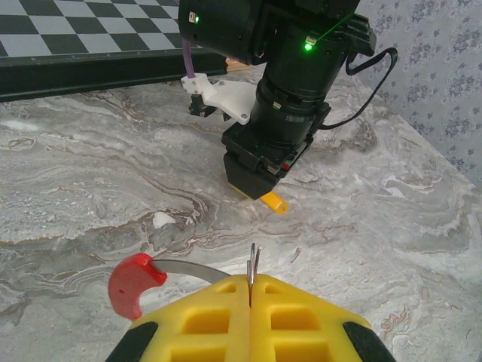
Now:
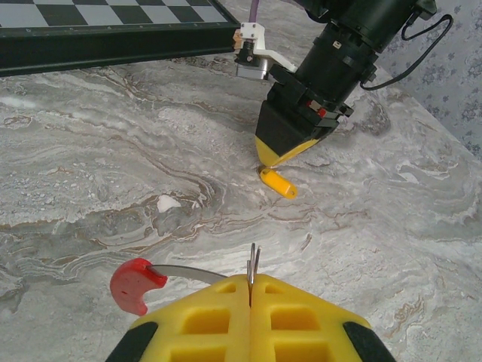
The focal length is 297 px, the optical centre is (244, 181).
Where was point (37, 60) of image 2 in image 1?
[40, 86]
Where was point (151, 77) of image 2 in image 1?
[147, 99]
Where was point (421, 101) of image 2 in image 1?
[406, 118]
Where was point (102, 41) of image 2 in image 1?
[101, 67]
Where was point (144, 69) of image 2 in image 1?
[141, 92]
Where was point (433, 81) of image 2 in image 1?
[417, 99]
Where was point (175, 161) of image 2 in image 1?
[170, 179]
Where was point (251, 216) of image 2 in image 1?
[242, 231]
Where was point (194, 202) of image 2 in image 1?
[188, 218]
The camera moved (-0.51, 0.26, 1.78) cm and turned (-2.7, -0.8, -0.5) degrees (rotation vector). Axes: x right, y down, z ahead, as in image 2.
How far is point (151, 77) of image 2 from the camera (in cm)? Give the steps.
Match in image 1: (147, 99)
Lens distortion: small
With the camera's turn undone = (147, 99) rotated by (2.7, 0.8, 0.5) degrees = (151, 83)
Parallax in y = 83 − 77 = 6 px, too small to triangulate
Depth by eye ≈ 37.5 cm
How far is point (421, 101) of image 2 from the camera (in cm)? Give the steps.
Match in image 1: (406, 118)
Lens distortion: small
With the camera's turn undone = (406, 118) rotated by (2.7, 0.8, 0.5) degrees = (414, 104)
Parallax in x = 414 − 421 = -7 px, too small to triangulate
Depth by eye ≈ 68.8 cm
